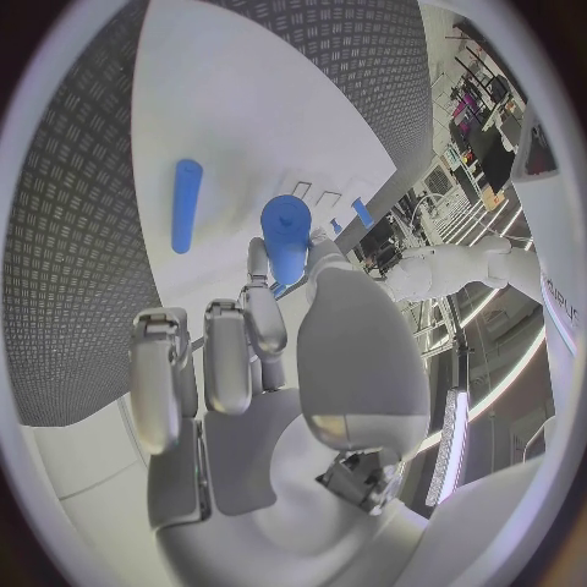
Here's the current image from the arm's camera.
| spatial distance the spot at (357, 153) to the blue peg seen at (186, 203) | 7 in |
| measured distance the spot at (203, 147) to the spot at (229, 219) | 2 in |
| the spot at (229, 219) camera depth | 5 in |
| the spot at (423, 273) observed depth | 12 in |
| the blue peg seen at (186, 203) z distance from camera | 3 in |
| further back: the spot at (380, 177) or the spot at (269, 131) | the spot at (380, 177) |
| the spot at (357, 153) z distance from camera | 6 in |
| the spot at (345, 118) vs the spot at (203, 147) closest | the spot at (203, 147) |
